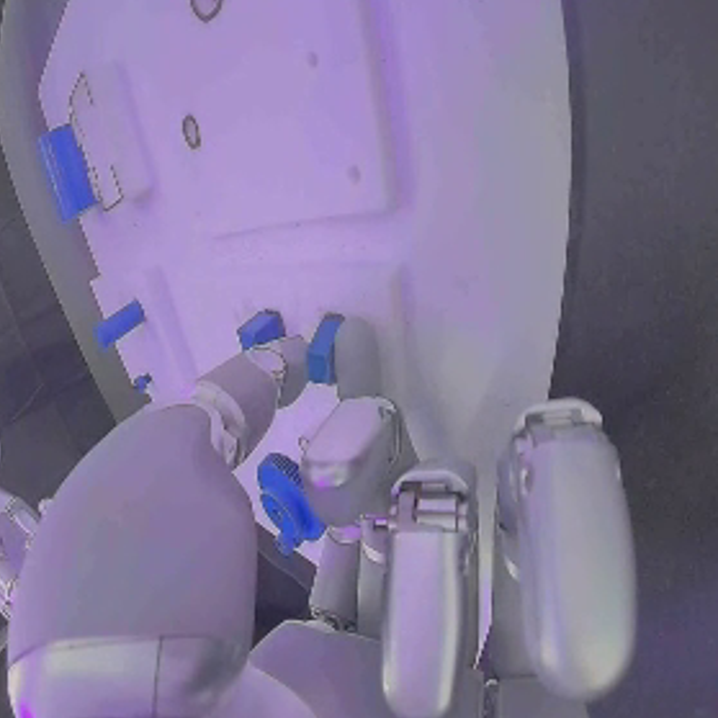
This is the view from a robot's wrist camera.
> please estimate depth for pixel 124,60
Measure in millimeters. Answer in JSON.
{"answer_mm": 141}
> Pixel 9,405 — depth, in millimeters? Answer in JSON.
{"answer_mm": 718}
> Let me know the depth of pixel 289,81. Measure in millimeters. Answer in JSON.
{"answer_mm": 102}
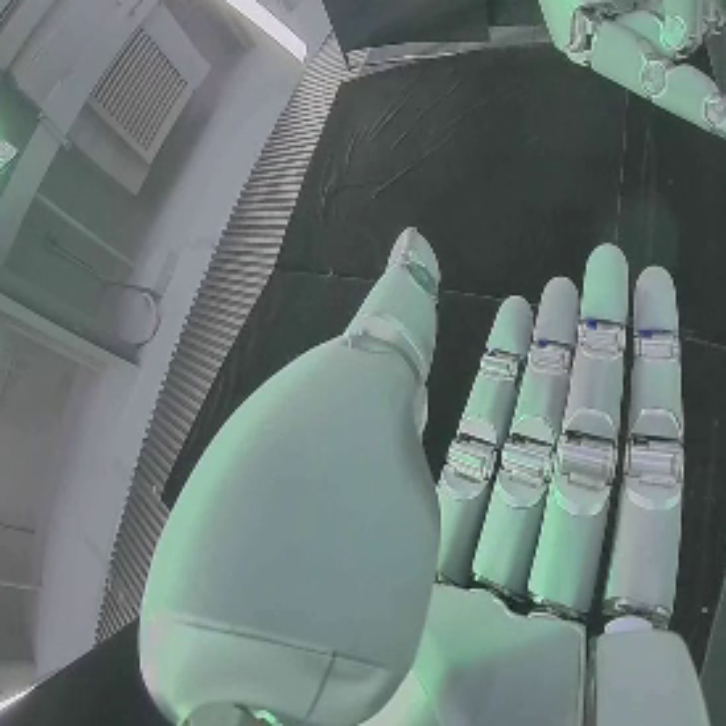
> please estimate depth for pixel 170,283
Measure in millimeters. Answer in JSON.
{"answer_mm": 1702}
> Pixel 180,283 — depth, in millimeters? Answer in JSON.
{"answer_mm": 1677}
> Let me know the depth of pixel 471,188. Measure in millimeters. Answer in JSON.
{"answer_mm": 881}
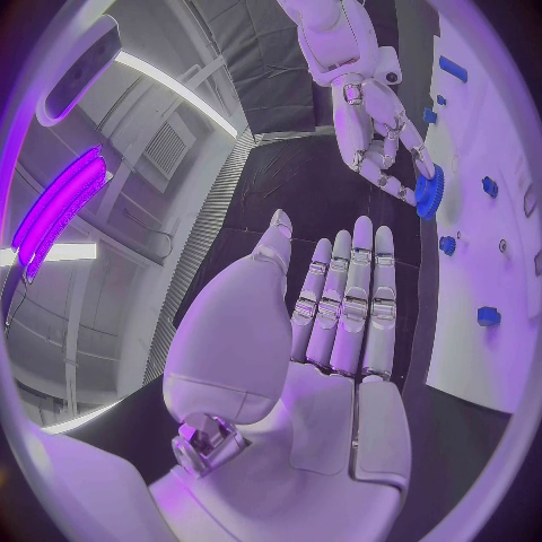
> please estimate depth for pixel 220,163
Measure in millimeters. Answer in JSON.
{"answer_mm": 1744}
> Pixel 136,276 — depth, in millimeters? Answer in JSON.
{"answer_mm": 1500}
> Let me know the depth of pixel 251,241. Measure in millimeters. Answer in JSON.
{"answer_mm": 992}
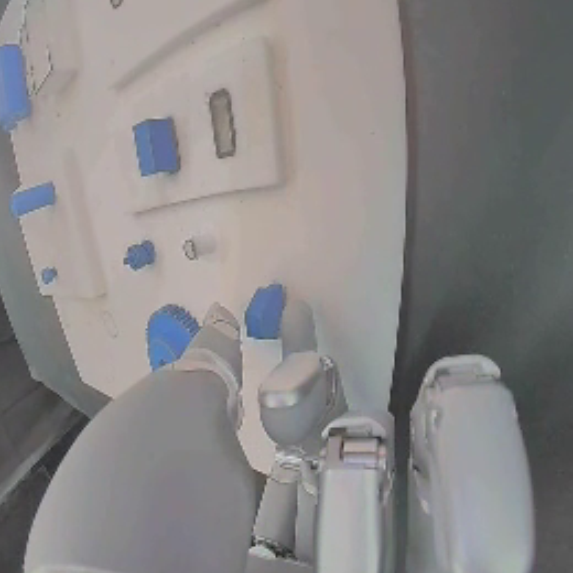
> please estimate depth for pixel 217,106
Measure in millimeters. Answer in JSON.
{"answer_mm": 132}
> Pixel 98,146 — depth, in millimeters? Answer in JSON.
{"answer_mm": 185}
> Let me know the depth of pixel 358,203. Measure in millimeters. Answer in JSON.
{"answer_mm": 124}
